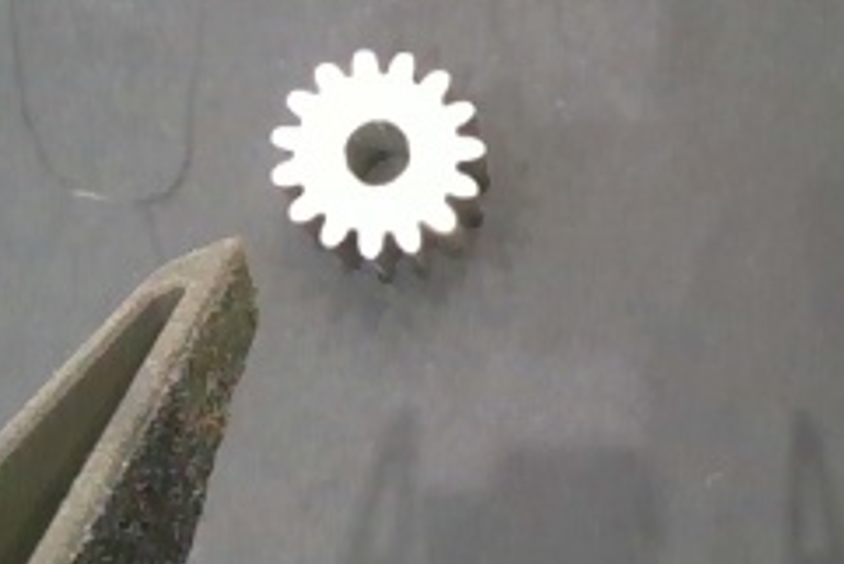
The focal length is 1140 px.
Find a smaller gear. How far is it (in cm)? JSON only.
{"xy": [379, 173], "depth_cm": 28.8}
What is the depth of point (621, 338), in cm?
29.7
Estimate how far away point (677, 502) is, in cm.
29.4
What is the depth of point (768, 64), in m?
0.307
